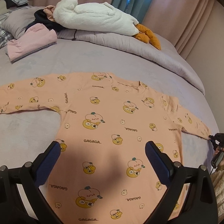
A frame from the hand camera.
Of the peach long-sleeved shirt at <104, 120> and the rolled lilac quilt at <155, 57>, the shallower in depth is the peach long-sleeved shirt.
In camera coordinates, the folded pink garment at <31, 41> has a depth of 11 inches.
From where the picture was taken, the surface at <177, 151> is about 10 inches away.
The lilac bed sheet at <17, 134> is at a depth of 6 inches.
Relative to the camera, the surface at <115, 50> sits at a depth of 20 inches.
